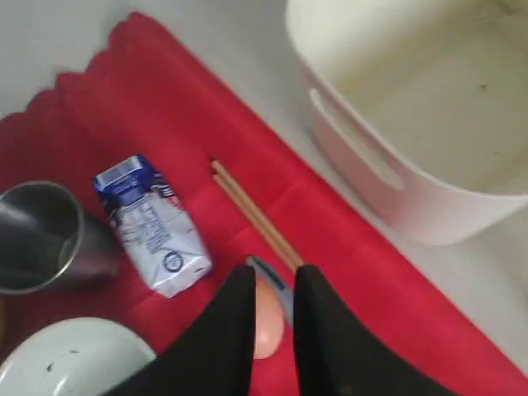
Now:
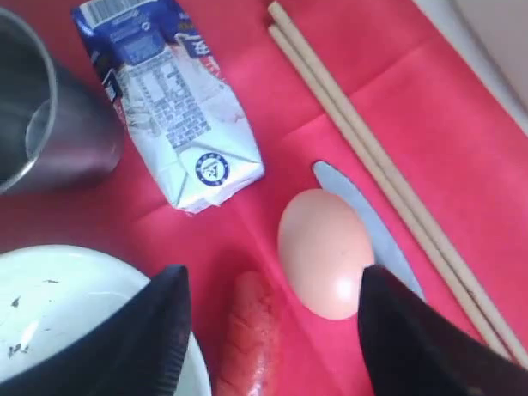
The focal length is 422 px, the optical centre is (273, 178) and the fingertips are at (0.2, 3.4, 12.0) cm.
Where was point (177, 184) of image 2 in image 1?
[152, 273]
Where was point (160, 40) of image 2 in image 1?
[142, 190]
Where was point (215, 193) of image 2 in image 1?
[176, 277]
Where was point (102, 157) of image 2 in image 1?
[107, 265]
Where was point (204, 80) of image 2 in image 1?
[169, 210]
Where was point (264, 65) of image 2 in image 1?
[211, 198]
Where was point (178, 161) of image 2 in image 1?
[152, 259]
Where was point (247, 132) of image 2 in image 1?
[196, 238]
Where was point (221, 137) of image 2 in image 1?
[178, 242]
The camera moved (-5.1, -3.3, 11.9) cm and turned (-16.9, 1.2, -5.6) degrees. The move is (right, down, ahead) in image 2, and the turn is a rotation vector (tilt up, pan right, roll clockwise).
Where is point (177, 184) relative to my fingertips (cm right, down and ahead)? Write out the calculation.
Same point in image 1: (152, 273)
Lens distortion: small
Without the rotation = (152, 273) rotated by (16.9, -1.2, 5.6) degrees = (142, 135)
Parallax in y = 135 - 184 = -49 px
Pixels from centre = 135 - 178 = -43 px
Depth = (focal length × move down - pixels from centre × move ahead) / parallax = (422 × (-3.3) - (-43) × 11.9) / (-49) = (-1392.6 - (-511.7)) / (-49) = -880.9 / (-49) = 18.0 cm
Right of the camera = (x - centre x) × depth / focal length = (177 - 273) × 18.0 / 422 = -4.1 cm
Down from the camera = (y - centre y) × depth / focal length = (184 - 178) × 18.0 / 422 = 0.3 cm
Offset = (right, down, depth) - fingertips = (-4.1, 0.3, 18.0) - (0.2, 3.4, 12.0) = (-4.3, -3.1, 6.0) cm
Between the fingers? no
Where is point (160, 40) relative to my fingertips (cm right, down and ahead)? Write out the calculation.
Same point in image 1: (142, 190)
Lens distortion: small, but the point shifts too little to triangulate reliably
Depth ≈ 18.3 cm
Right of the camera = (x - centre x) × depth / focal length = (160 - 273) × 18.3 / 422 = -4.9 cm
Down from the camera = (y - centre y) × depth / focal length = (40 - 178) × 18.3 / 422 = -6.0 cm
Offset = (right, down, depth) - fingertips = (-4.9, -6.0, 18.3) - (0.2, 3.4, 12.0) = (-5.1, -9.4, 6.3) cm
Between the fingers? no
